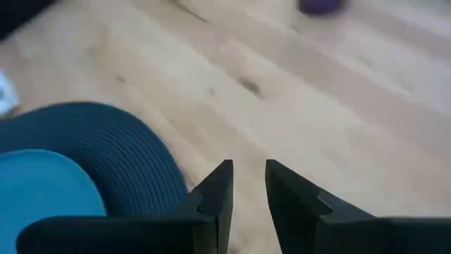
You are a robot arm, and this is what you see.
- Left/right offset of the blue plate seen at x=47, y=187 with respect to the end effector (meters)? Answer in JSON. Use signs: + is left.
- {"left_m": 0.201}
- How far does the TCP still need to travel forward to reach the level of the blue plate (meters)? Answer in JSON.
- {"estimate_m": 0.107}
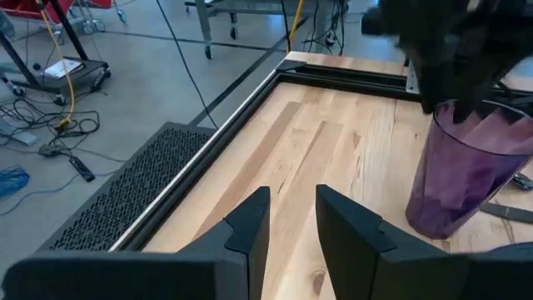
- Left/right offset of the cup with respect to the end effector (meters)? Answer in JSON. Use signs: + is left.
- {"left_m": -0.170}
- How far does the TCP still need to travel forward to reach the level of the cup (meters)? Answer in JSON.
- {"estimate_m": 0.121}
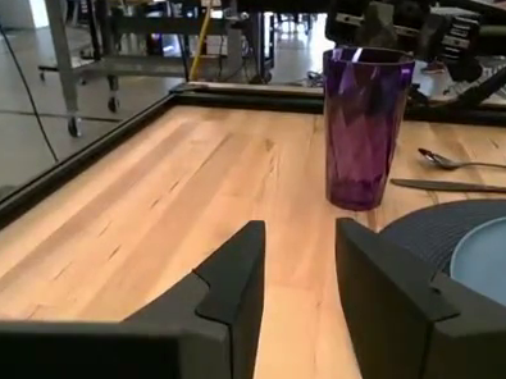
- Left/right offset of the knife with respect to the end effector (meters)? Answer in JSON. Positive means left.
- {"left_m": -0.187}
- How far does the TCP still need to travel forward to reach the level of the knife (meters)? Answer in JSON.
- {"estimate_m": 0.363}
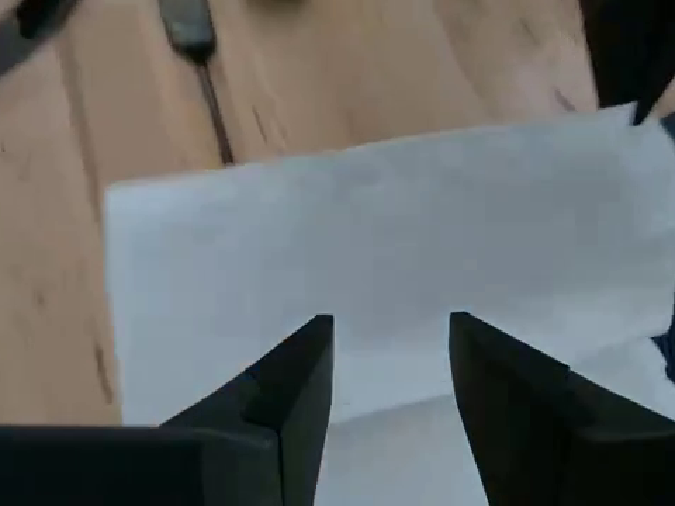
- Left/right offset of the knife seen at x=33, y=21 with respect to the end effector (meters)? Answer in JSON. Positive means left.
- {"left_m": 0.174}
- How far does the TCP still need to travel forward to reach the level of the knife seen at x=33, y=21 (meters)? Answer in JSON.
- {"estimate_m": 0.159}
